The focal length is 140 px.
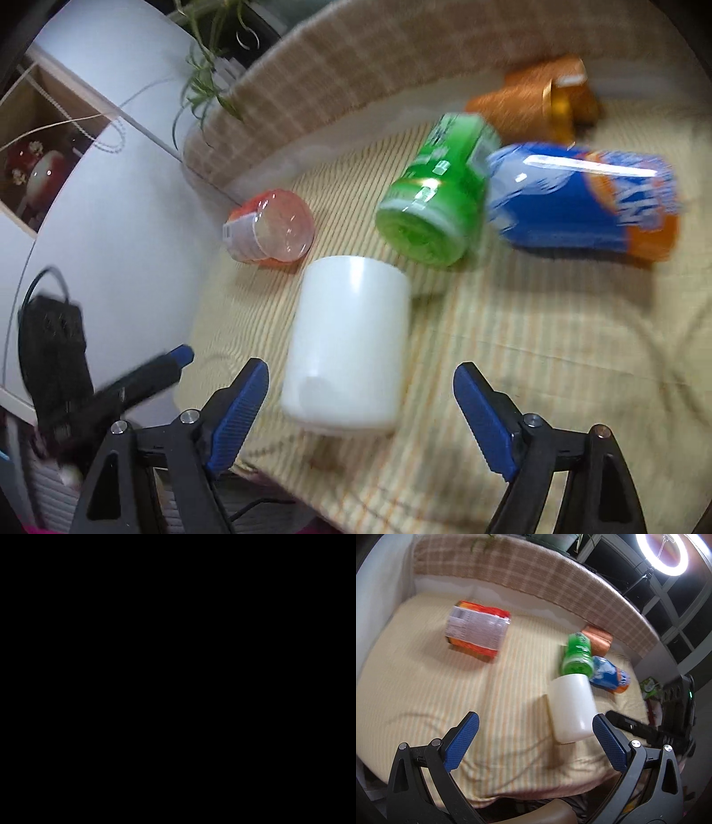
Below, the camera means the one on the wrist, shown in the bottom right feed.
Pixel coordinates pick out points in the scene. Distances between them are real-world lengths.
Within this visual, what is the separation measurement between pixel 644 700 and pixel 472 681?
0.919 meters

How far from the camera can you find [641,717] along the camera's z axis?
357mm

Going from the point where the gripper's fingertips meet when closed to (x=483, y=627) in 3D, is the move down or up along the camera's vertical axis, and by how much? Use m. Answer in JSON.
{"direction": "up", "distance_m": 0.104}

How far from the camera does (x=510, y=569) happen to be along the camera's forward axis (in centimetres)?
25.4

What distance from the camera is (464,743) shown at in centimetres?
7.9

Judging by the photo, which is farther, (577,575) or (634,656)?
(634,656)

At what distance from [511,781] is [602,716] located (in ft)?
0.494

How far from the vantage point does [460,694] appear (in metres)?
0.186

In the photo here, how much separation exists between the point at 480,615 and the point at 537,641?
0.536 feet

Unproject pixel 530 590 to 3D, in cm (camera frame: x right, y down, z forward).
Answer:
(-0.8, -21.7, 30.6)

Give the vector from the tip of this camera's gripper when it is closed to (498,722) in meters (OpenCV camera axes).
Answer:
(-0.053, 0.034, 0.059)

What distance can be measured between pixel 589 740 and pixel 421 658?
1.150 ft

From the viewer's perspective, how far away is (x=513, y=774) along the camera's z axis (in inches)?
6.02

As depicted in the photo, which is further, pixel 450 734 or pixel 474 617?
pixel 474 617

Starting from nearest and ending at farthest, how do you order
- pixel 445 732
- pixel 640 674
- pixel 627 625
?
1. pixel 445 732
2. pixel 627 625
3. pixel 640 674

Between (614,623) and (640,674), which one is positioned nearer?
(614,623)

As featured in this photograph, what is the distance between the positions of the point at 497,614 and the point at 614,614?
1.176 ft

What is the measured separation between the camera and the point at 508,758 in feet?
0.541

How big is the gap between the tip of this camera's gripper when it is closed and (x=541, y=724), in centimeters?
9.7

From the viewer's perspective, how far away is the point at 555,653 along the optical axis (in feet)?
1.058

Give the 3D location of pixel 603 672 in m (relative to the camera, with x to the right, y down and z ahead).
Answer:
(0.153, -0.006, 0.279)

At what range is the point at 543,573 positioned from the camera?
0.268m

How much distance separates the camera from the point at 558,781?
0.168 metres

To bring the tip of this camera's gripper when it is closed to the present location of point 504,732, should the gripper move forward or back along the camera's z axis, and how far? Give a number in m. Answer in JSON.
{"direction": "forward", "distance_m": 0.053}

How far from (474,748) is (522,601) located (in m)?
0.360

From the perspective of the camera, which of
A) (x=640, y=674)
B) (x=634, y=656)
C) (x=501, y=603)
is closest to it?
(x=501, y=603)

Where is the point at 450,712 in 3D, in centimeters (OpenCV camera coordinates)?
(-12.0, 5.4, 16.5)
